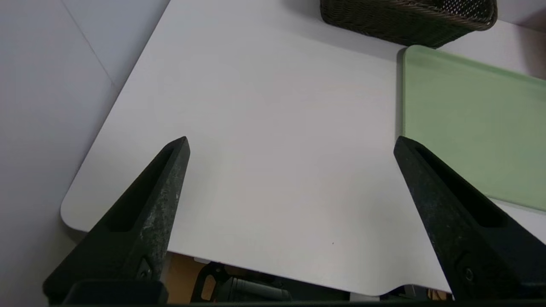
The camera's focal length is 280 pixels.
What's the camera depth reading for the spot at column 415, row 265 (inches)? Digits only. Answer: 14.1
I'm wondering how far the spot at column 350, row 134 is from the spot at column 496, row 114. Give it in inches. Digits only. Answer: 11.0
i need the depth for the spot at column 352, row 218
Give it in inches. Digits only. Answer: 14.7
